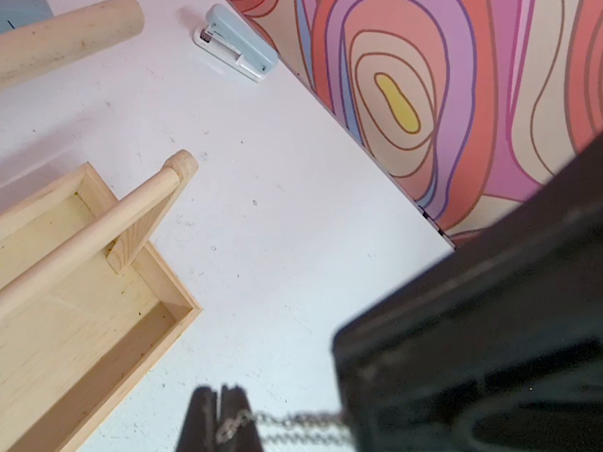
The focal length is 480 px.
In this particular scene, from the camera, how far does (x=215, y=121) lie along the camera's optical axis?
0.535m

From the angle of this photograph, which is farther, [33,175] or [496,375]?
[33,175]

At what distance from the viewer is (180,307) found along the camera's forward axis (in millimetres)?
399

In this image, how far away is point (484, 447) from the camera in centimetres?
7.5

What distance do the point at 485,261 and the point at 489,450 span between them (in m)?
0.024

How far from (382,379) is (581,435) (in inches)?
1.24

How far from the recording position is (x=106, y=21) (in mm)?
182

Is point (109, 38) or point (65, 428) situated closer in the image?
point (109, 38)

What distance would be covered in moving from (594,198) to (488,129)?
0.636 m

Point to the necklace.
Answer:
(286,426)

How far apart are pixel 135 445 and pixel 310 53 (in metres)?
0.541

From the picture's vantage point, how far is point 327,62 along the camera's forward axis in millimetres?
707

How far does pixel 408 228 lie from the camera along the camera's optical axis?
0.661 metres

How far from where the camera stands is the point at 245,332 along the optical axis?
1.487 feet

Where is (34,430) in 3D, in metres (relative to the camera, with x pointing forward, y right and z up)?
(0.320, -0.180, -0.128)

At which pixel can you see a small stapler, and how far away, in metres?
(234,42), 0.561 metres

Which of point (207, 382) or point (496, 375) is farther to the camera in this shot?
point (207, 382)

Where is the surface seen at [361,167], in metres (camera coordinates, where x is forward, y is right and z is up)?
(0.658, 0.074, 0.076)

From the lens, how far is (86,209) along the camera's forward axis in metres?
0.398
